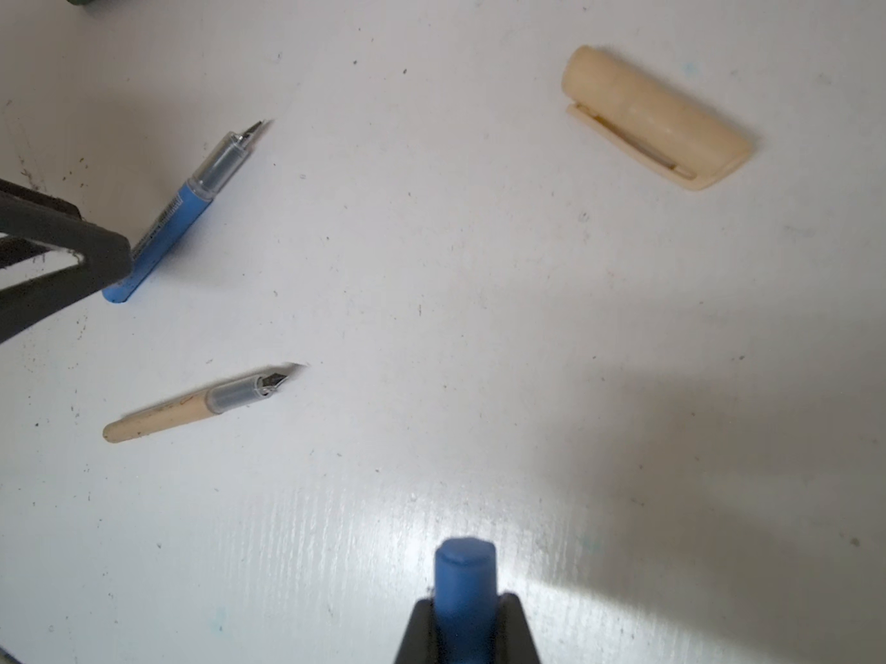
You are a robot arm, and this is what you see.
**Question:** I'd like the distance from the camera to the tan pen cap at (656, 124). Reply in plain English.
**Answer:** The tan pen cap at (656, 124) sits 0.125 meters from the camera.

